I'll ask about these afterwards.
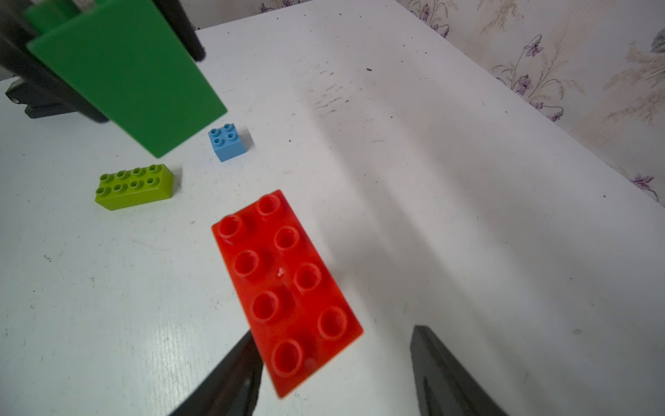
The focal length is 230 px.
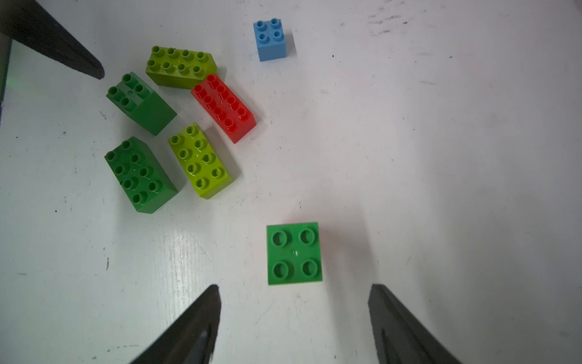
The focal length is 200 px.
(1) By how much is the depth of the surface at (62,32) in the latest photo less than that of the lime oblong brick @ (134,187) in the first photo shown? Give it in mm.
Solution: 116 mm.
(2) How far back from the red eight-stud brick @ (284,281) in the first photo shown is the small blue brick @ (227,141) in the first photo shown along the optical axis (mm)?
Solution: 190 mm.
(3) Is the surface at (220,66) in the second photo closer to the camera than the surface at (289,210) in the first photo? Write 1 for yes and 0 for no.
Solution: 0
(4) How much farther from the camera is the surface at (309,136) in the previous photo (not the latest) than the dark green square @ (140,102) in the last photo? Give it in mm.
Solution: 116 mm.
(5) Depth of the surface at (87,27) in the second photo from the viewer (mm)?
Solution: 252 mm.
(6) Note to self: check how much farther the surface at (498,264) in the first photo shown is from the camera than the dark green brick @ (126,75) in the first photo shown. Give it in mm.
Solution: 157 mm.
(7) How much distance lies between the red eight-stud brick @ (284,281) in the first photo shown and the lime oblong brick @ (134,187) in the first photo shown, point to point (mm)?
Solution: 248 mm.
